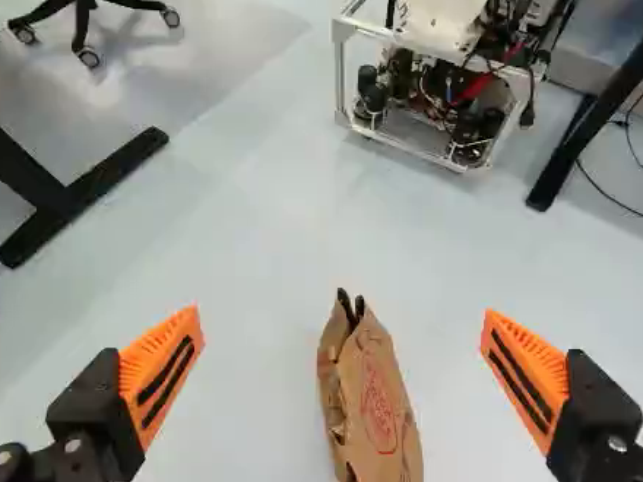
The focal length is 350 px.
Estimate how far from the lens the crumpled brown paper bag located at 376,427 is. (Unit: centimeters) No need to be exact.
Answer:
Close to 59 centimeters.
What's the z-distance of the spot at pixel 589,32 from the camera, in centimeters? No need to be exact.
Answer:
It's about 112 centimeters away.
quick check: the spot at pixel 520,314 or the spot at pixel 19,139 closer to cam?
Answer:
Pretty sure it's the spot at pixel 520,314.
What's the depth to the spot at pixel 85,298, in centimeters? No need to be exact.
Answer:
The spot at pixel 85,298 sits about 96 centimeters away.
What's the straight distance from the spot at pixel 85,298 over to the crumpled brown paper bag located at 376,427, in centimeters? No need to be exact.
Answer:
It's about 83 centimeters.
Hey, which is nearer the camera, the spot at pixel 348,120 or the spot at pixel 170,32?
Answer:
Going with the spot at pixel 348,120.
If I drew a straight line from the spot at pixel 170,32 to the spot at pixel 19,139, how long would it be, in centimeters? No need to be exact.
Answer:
Just about 72 centimeters.
